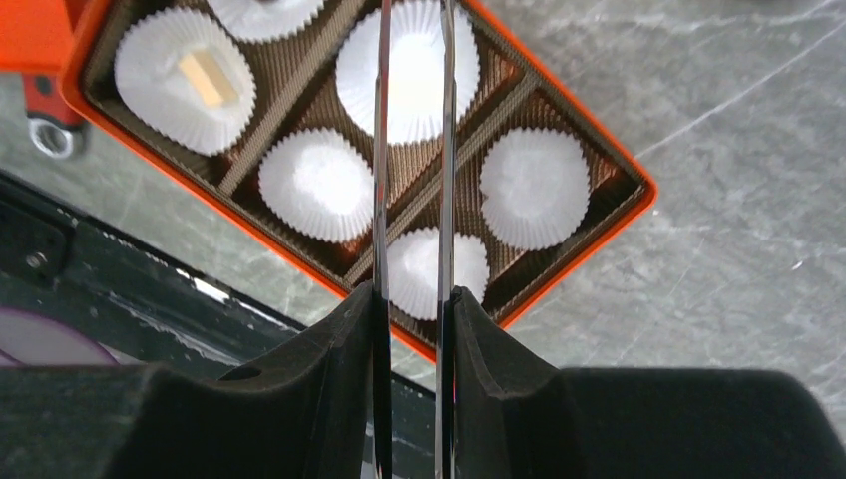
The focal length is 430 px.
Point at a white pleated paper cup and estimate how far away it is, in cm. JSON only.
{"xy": [178, 32], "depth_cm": 27.0}
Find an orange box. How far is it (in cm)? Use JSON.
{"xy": [630, 214], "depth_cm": 27.9}
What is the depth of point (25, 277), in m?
0.375
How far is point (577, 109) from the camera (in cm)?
24.9
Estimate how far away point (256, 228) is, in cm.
29.6
